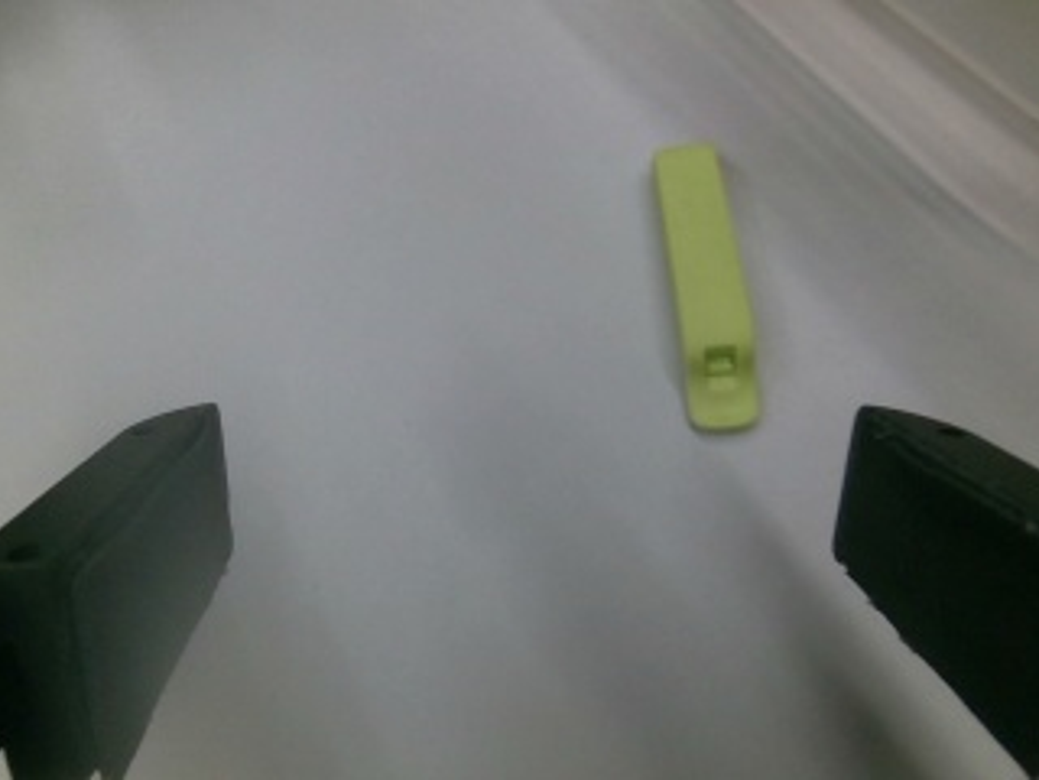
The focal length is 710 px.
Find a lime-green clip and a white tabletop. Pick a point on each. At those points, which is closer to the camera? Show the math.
Lime-green clip: at (709, 284), depth ≈ 13.9 cm
White tabletop: at (316, 326), depth ≈ 17.0 cm
Depths: 13.9 < 17.0
Closer: lime-green clip
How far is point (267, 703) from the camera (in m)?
0.137
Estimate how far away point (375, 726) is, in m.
0.131
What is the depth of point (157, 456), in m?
0.078
